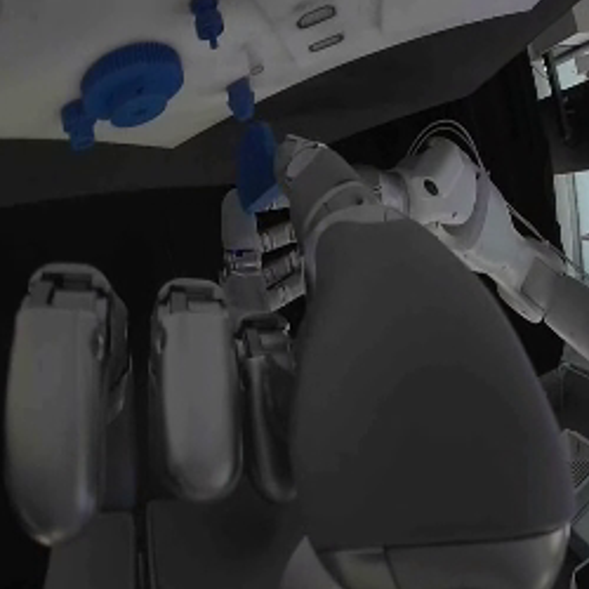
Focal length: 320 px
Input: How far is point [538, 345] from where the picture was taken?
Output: 1259 mm
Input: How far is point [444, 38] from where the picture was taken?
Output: 252 mm
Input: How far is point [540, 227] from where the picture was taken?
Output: 1098 mm
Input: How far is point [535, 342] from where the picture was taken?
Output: 1261 mm
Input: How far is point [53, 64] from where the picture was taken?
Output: 110 mm
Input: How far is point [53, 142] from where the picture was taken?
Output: 186 mm
